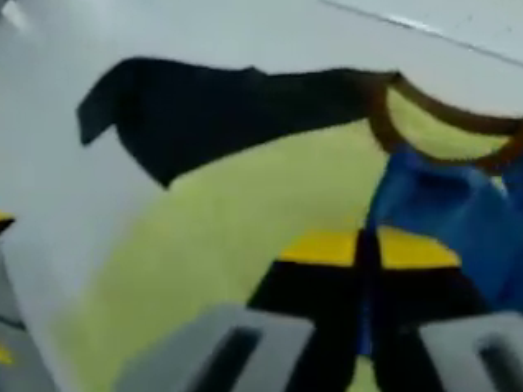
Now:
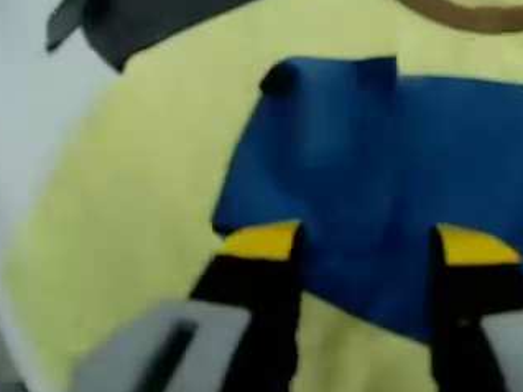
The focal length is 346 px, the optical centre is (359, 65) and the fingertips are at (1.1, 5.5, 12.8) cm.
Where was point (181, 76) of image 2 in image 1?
[219, 203]
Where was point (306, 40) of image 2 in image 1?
[315, 185]
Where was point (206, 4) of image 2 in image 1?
[232, 136]
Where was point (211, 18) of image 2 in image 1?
[238, 153]
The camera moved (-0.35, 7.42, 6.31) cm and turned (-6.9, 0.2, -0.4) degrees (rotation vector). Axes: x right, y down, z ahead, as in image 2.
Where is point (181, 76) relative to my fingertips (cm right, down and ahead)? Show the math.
Same point in image 1: (219, 203)
Lens distortion: too large to triangulate
Estimated depth ≈ 20.2 cm
Right of the camera ≈ -11.5 cm
Down from the camera ≈ 0.7 cm
Offset = (right, down, depth) - fingertips = (-11.5, 0.7, 20.2) - (1.1, 5.5, 12.8) = (-12.6, -4.8, 7.4) cm
Between the fingers? no
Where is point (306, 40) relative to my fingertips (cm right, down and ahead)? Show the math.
Same point in image 1: (315, 185)
Lens distortion: small
Without the rotation = (315, 185) rotated by (6.9, -0.2, 0.4) degrees = (315, 140)
Parallax in y = 140 - 40 = 100 px
Pixels from centre = 140 - 65 = 75 px
Depth = (focal length × move down - pixels from centre × move ahead) / parallax = (346 × 7.42 - 75 × 6.31) / 100 = (2567.32 - 473.25) / 100 = 2094.07 / 100 = 20.9 cm
Right of the camera = (x - centre x) × depth / focal length = (306 - 359) × 20.9 / 346 = -3.2 cm
Down from the camera = (y - centre y) × depth / focal length = (40 - 65) × 20.9 / 346 = -1.5 cm
Offset = (right, down, depth) - fingertips = (-3.2, -1.5, 20.9) - (1.1, 5.5, 12.8) = (-4.3, -7.0, 8.1) cm
Between the fingers? no
